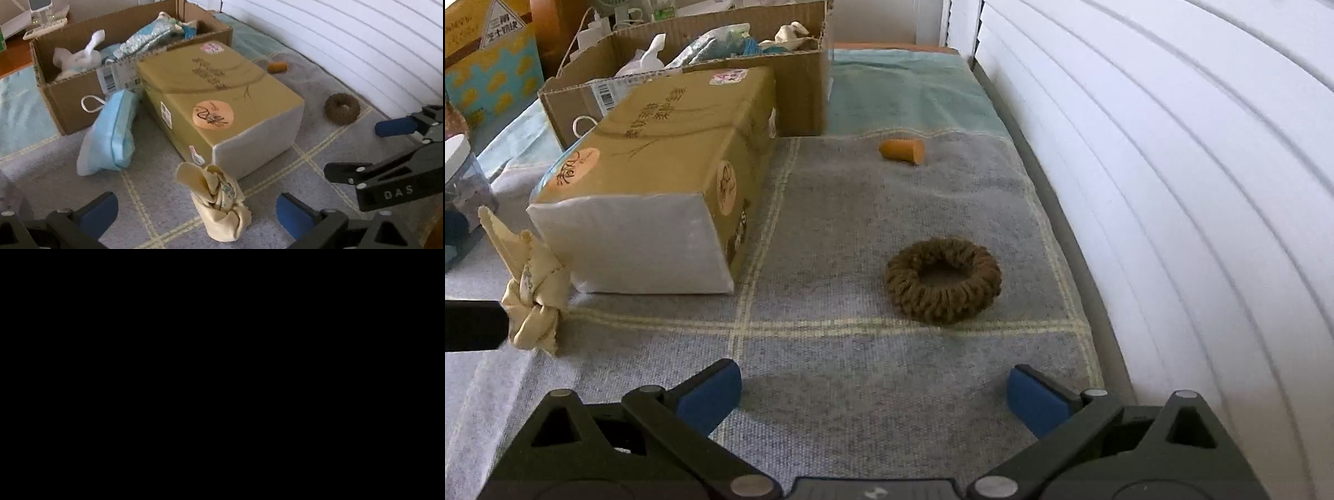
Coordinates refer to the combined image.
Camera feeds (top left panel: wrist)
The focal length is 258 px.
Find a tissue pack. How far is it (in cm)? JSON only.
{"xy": [222, 105], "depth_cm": 18.8}
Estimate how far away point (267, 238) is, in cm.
17.6
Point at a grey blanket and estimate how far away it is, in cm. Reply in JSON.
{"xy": [331, 150], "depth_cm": 23.3}
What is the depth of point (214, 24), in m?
0.308
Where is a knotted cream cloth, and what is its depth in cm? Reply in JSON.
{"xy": [222, 205], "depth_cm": 16.6}
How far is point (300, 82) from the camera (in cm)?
30.1
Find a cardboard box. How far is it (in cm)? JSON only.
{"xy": [70, 113], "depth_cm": 23.4}
